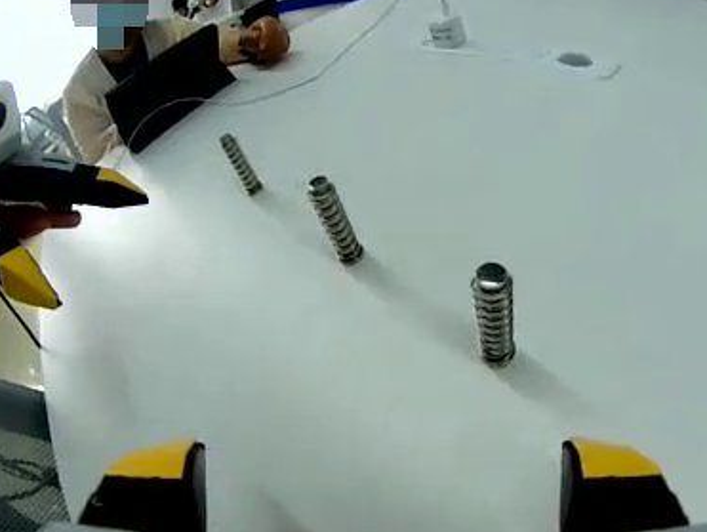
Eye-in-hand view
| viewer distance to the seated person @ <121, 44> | 70.8 cm. |
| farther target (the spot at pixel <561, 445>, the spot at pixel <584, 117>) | The spot at pixel <584, 117>. |
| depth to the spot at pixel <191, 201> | 37.6 cm. |
